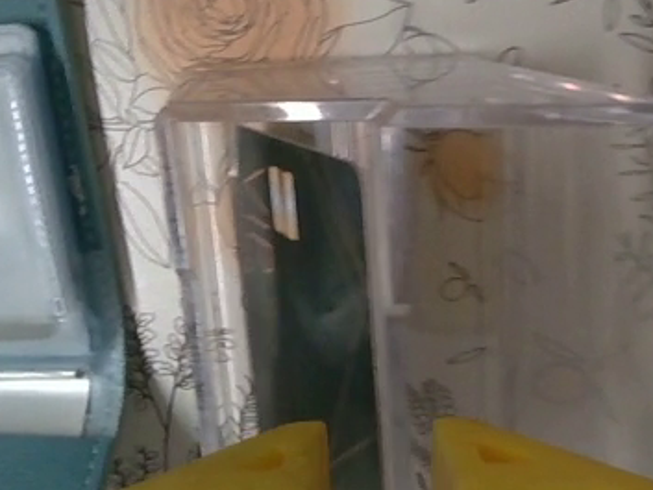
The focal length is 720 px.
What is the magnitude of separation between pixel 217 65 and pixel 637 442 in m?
0.114

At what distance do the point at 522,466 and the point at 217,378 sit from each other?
97mm

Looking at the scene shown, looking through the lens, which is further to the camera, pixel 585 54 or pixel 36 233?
pixel 36 233

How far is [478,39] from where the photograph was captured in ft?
0.421

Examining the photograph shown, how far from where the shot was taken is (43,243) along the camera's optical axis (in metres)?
0.150

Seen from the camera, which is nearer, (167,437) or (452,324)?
(452,324)

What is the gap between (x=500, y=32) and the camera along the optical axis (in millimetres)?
127

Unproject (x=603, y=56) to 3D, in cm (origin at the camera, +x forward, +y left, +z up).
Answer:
(12.5, -5.0, 3.4)

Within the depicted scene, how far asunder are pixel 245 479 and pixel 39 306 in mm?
94

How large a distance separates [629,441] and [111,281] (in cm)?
11.4

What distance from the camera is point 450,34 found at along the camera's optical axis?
5.09 inches

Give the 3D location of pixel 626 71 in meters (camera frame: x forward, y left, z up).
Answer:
(0.125, -0.054, 0.031)

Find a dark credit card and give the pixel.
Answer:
(302, 293)

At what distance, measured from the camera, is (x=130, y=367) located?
16.9cm

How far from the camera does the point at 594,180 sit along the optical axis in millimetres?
132

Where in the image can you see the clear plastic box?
(517, 272)

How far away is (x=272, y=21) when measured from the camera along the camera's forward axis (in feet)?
0.445

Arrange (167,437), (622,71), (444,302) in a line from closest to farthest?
(622,71)
(444,302)
(167,437)

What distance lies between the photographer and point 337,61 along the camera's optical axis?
13.2 cm
